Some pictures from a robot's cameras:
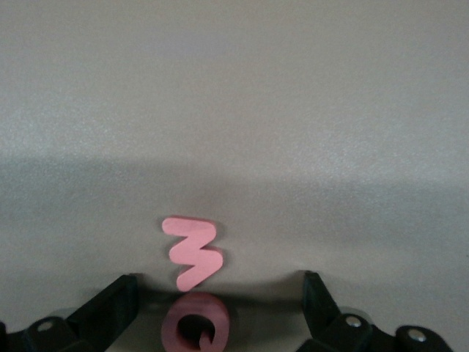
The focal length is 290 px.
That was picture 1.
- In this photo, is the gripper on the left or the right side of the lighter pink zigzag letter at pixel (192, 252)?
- right
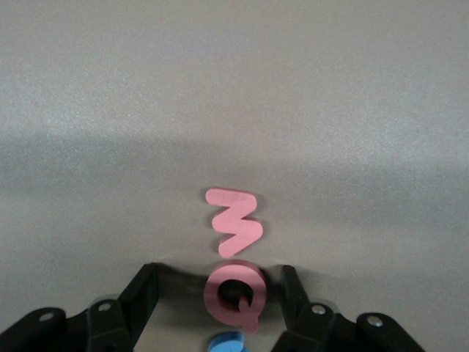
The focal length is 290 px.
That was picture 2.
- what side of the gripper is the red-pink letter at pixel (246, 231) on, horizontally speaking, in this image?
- right
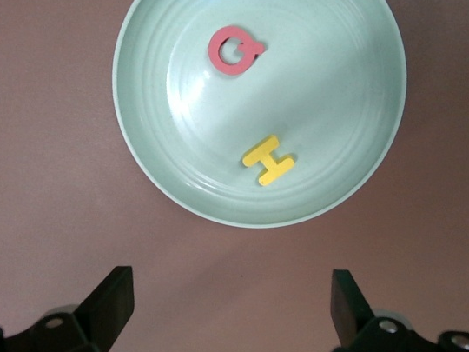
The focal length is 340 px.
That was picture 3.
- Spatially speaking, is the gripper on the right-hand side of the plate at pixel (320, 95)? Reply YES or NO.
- NO
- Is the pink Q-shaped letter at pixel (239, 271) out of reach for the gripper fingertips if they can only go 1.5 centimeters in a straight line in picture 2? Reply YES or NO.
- YES
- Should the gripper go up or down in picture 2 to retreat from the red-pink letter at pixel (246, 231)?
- down
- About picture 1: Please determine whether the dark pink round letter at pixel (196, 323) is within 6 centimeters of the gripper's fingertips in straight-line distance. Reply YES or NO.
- YES
